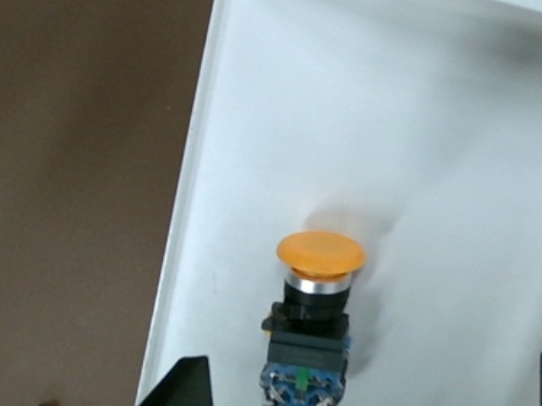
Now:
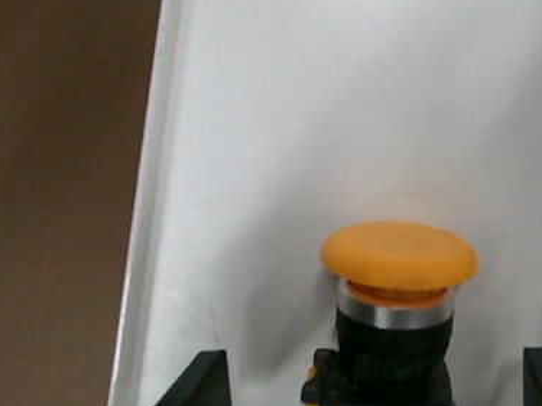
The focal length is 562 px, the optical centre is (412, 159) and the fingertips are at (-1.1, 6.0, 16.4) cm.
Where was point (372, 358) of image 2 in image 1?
[300, 307]
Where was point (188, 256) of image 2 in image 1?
[202, 242]
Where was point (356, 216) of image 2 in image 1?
[301, 226]
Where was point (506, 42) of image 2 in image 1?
[395, 129]
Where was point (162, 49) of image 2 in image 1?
[196, 110]
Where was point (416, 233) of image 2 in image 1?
[334, 239]
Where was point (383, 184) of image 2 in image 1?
[318, 207]
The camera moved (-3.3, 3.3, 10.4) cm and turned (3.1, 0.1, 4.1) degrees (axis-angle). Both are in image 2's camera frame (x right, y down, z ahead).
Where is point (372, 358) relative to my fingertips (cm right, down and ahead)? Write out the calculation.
Same point in image 1: (300, 307)
Lens distortion: small
Without the rotation = (300, 307) rotated by (-3.1, -0.1, -4.1) degrees = (309, 348)
Disparity in x = 309 - 372 = -63 px
Pixels from centre = 309 - 412 = -103 px
Depth = (focal length × move right - pixels from centre × move ahead) / disparity = (562 × (-3.3) - (-103) × 10.4) / (-63) = (-1854.6 - (-1071.2)) / (-63) = -783.4 / (-63) = 12.4 cm
Right of the camera = (x - centre x) × depth / focal length = (372 - 412) × 12.4 / 562 = -0.9 cm
Down from the camera = (y - centre y) × depth / focal length = (358 - 159) × 12.4 / 562 = 4.4 cm
From the fingertips = (right, down, depth) - fingertips = (-0.9, 4.4, 12.4) - (-1.1, 6.0, 16.4) = (0.2, -1.6, -4.0) cm
Would the fingertips close on that exact spot? no
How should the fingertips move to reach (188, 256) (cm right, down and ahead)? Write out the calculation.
Same point in image 1: (202, 242)
Lens distortion: small
Without the rotation = (202, 242) rotated by (-3.1, -0.1, -4.1) degrees = (206, 288)
Disparity in y = 288 - 256 = 32 px
Pixels from centre = 288 - 159 = 129 px
Depth = (focal length × move down - pixels from centre × move ahead) / disparity = (562 × 3.3 - 129 × 10.4) / 32 = (1854.6 - 1341.6) / 32 = 513 / 32 = 16.0 cm
Right of the camera = (x - centre x) × depth / focal length = (188 - 412) × 16.0 / 562 = -6.4 cm
Down from the camera = (y - centre y) × depth / focal length = (256 - 159) × 16.0 / 562 = 2.8 cm
From the fingertips = (right, down, depth) - fingertips = (-6.4, 2.8, 16.0) - (-1.1, 6.0, 16.4) = (-5.3, -3.2, -0.4) cm
Would the fingertips close on that exact spot? no
